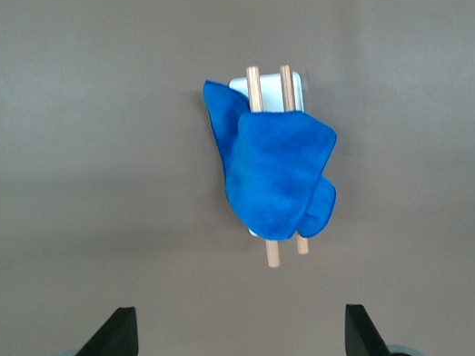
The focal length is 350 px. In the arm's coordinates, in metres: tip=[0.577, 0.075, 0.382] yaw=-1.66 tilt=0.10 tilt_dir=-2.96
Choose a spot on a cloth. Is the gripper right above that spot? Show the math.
Cloth: at (275, 154)
Spot straight below the gripper: (250, 193)
Error right in the picture ≈ 0.030 m
Error up in the picture ≈ 0.046 m
Picture right, in the arm's axes = (cos(yaw), sin(yaw)) = (cos(-1.66), sin(-1.66)) = (-0.089, -0.996)
Picture up, in the arm's axes = (-sin(yaw), cos(yaw)) = (0.996, -0.089)
Move = error right × picture right + error up × picture up = 0.030 × (-0.089, -0.996) + 0.046 × (0.996, -0.089) = (0.043, -0.034) m
New position = tip + move = (0.577, 0.075) + (0.043, -0.034) = (0.620, 0.041) m
Length of the move = √(0.043² + (-0.034)²) = 0.055 m
Lined up (within 0.02 m)? 0.055 ≥ 0.02, so no
